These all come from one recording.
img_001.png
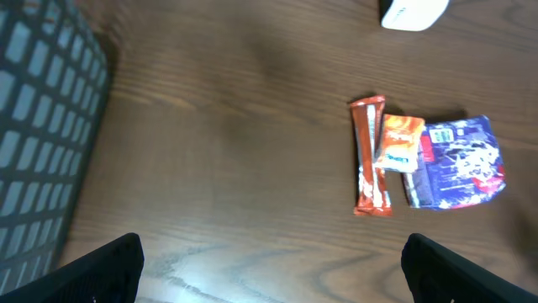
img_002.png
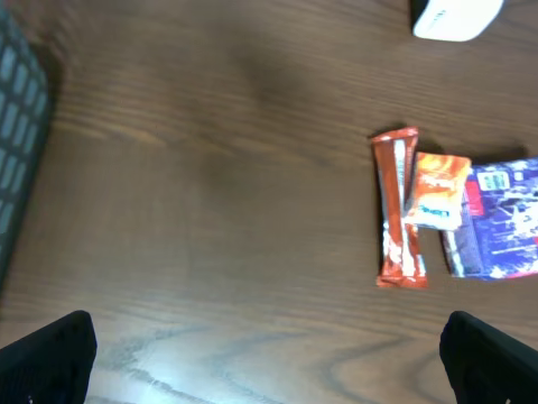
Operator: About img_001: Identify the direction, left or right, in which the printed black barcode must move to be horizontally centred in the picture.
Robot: left
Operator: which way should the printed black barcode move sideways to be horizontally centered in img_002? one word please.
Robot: left
